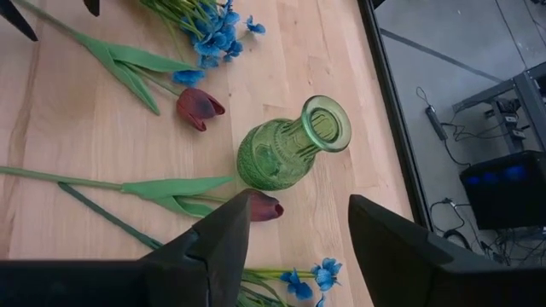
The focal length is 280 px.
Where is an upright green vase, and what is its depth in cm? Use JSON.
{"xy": [290, 149], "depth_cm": 25.4}
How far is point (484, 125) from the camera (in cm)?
260.0
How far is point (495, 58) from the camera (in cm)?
334.8
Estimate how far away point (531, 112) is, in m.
2.074
